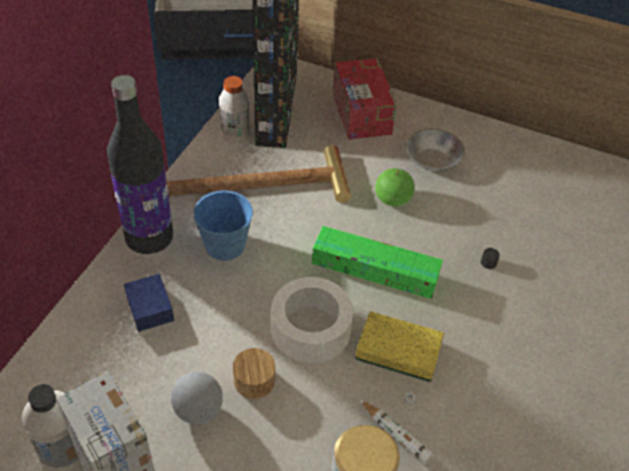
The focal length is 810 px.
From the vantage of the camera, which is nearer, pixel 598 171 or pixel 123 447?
pixel 123 447

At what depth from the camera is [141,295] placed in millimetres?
1147

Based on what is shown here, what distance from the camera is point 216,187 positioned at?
1.310m

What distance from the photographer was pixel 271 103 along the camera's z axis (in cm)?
132.8

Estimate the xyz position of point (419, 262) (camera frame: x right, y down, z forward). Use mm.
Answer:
(154, 40, 1198)

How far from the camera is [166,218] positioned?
3.964 ft

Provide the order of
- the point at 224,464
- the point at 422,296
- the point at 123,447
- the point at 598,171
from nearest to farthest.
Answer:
the point at 123,447 → the point at 224,464 → the point at 422,296 → the point at 598,171

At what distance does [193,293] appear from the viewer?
1.191 metres

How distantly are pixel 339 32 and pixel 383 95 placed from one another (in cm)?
19.5

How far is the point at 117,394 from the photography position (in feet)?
2.918

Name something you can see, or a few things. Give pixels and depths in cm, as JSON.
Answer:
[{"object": "bottle", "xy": [138, 174], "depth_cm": 110.8}, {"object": "box", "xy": [110, 447], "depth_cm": 84.8}, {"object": "bowl", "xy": [435, 149], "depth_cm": 141.0}]

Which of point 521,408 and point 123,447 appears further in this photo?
point 521,408

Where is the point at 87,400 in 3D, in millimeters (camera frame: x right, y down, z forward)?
(-248, 181, 882)

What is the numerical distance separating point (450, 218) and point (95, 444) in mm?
688

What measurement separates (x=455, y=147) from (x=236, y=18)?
149.8 cm

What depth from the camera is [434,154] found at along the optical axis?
4.597ft

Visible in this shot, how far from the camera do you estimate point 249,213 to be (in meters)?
1.211

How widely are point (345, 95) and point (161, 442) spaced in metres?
0.668
